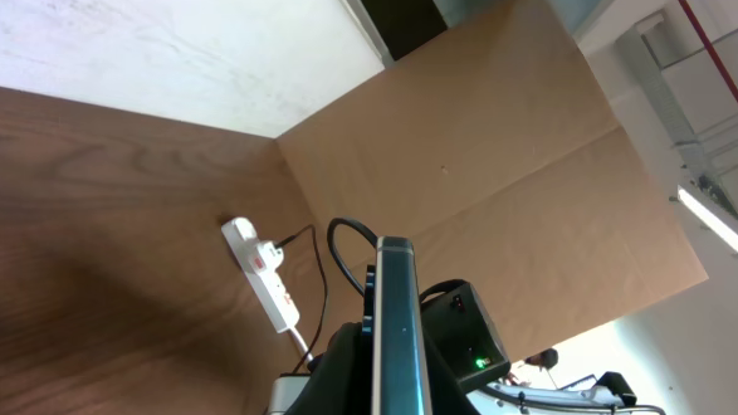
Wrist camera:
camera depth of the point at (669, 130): 9 ft
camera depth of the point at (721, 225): 8 ft
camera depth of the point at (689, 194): 9 ft
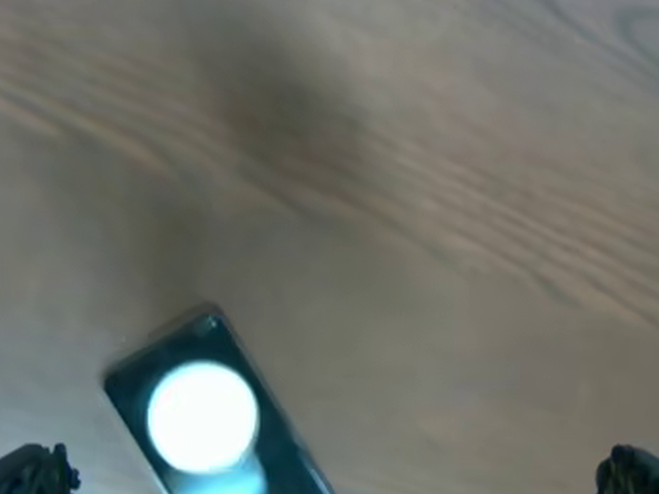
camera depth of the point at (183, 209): 1 ft
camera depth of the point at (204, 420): 1 ft
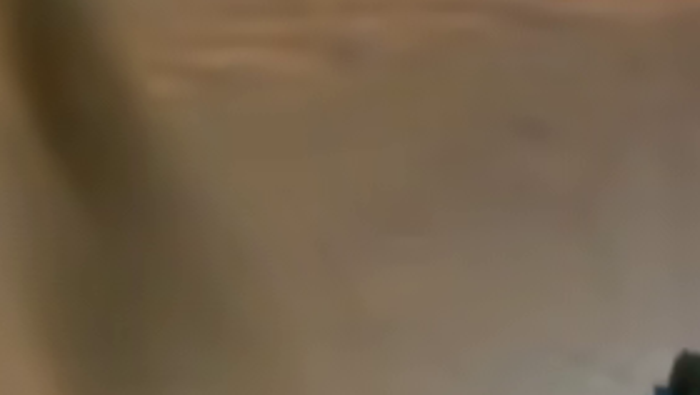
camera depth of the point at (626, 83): 1 ft
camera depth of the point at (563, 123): 1 ft
